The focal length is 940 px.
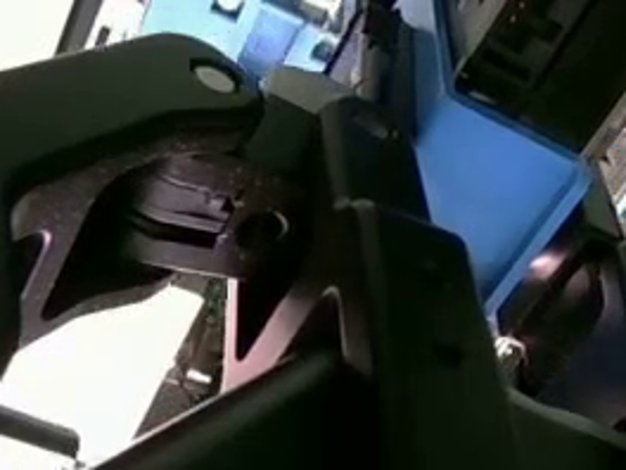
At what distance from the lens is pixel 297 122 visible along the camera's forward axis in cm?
11.9

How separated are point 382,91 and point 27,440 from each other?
43.6cm

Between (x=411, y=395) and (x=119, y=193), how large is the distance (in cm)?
4.3

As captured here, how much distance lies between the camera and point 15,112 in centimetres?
9.0

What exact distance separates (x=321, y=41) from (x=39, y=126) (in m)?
0.29

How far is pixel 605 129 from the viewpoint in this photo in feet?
0.42

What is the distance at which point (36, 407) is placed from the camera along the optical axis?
0.51 meters

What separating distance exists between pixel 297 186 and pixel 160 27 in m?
0.28

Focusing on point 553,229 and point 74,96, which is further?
point 553,229

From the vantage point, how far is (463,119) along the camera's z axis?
11.9 cm

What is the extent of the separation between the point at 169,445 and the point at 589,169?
7.8 centimetres

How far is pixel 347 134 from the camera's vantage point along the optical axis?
0.11 m

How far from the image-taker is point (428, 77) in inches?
5.11

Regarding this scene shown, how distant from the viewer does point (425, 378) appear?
79 millimetres

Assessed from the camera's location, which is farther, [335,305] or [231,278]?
[231,278]

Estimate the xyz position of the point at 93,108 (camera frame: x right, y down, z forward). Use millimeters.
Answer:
(-21, -13, 95)

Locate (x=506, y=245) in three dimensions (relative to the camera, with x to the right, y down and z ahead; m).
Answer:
(0.027, 0.001, 0.127)

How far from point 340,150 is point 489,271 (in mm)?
33

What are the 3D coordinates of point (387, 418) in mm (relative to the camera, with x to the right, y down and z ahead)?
(6, 14, 74)

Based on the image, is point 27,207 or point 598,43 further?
point 598,43

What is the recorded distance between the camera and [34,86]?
94mm
